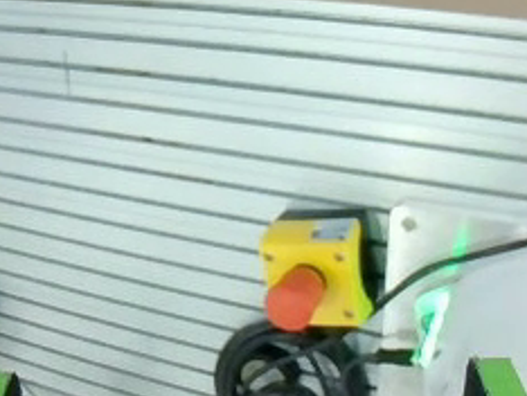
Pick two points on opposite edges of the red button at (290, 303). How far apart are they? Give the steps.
Actual size ~ 5.0 cm
Endpoints: (278, 327), (310, 268)
Size in pixels = sqrt((310 - 278)**2 + (327 - 268)**2) = 67 px
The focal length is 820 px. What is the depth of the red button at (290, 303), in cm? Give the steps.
Depth = focal length * actual size / size in pixels = 820 * 5.0 / 67 = 61.2 cm
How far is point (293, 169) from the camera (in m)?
0.642
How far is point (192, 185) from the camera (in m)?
0.692
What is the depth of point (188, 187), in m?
0.695
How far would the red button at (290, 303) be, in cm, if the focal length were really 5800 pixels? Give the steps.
Depth = focal length * actual size / size in pixels = 5800 * 5.0 / 67 = 432.8 cm
